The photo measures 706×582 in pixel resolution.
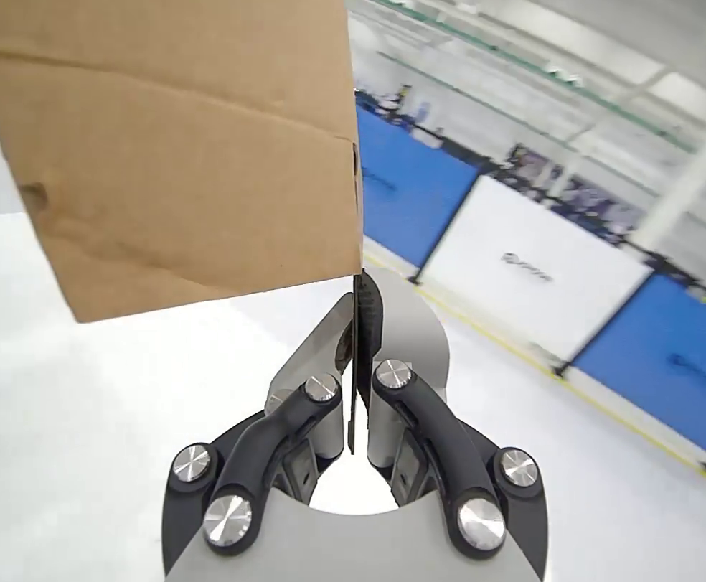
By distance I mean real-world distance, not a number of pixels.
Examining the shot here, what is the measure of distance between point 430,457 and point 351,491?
418 millimetres

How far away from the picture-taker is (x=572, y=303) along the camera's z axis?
8.744 feet

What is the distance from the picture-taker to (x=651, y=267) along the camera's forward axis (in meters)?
2.396

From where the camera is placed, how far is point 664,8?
9.124ft

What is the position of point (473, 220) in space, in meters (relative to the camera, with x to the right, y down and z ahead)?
(0.926, -0.561, 2.760)

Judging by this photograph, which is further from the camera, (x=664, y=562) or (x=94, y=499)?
(x=664, y=562)

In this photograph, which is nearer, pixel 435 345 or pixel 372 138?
pixel 435 345

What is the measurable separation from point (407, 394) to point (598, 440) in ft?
9.500

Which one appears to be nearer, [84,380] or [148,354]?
[84,380]

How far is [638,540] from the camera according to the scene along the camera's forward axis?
1.614 meters

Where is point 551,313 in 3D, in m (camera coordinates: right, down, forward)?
(1.594, 0.202, 2.754)

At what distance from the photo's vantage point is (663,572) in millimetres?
1489

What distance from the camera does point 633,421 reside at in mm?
2710

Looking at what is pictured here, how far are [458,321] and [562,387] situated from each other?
993mm

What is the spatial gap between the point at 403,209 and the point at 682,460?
3.160 m

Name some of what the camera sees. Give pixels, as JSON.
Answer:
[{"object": "carton", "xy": [161, 110]}]

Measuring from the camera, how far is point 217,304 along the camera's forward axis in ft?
1.994

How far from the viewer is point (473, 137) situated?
4.173 meters
